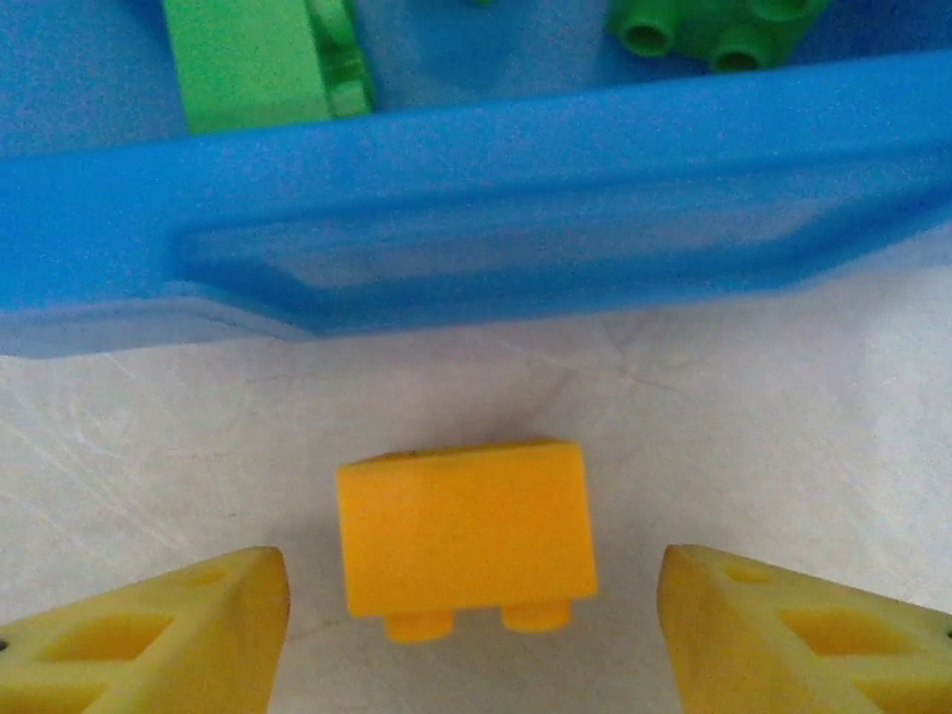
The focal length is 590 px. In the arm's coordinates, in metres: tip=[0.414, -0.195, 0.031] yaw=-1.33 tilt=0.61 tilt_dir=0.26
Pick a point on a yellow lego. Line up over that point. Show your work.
Yellow lego: at (454, 528)
Going straight down, the gripper lands at: (472, 580)
Error right in the picture ≈ -0.003 m
Error up in the picture ≈ 0.010 m
Picture right, in the arm's axes = (cos(yaw), sin(yaw)) = (cos(-1.33), sin(-1.33)) = (0.238, -0.971)
Picture up, in the arm's axes = (-sin(yaw), cos(yaw)) = (0.971, 0.238)
Move = error right × picture right + error up × picture up = -0.003 × (0.238, -0.971) + 0.010 × (0.971, 0.238) = (0.009, 0.005) m
Target = tip + move = (0.414, -0.195) + (0.009, 0.005) = (0.423, -0.190) m
Distance to move = √(0.009² + 0.005²) = 0.010 m
Lined up before moving (within 0.02 m)? 0.010 < 0.02, so yes
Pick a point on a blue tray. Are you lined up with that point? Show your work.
Blue tray: at (540, 170)
Going straight down, the gripper lands at: (472, 580)
Error right in the picture ≈ 0.007 m
Error up in the picture ≈ 0.044 m
Picture right, in the arm's axes = (cos(yaw), sin(yaw)) = (cos(-1.33), sin(-1.33)) = (0.238, -0.971)
Picture up, in the arm's axes = (-sin(yaw), cos(yaw)) = (0.971, 0.238)
Move = error right × picture right + error up × picture up = 0.007 × (0.238, -0.971) + 0.044 × (0.971, 0.238) = (0.044, 0.004) m
Target = tip + move = (0.414, -0.195) + (0.044, 0.004) = (0.458, -0.191) m
Distance to move = √(0.044² + 0.004²) = 0.044 m
Lined up (within 0.02 m)? 0.044 ≥ 0.02, so no
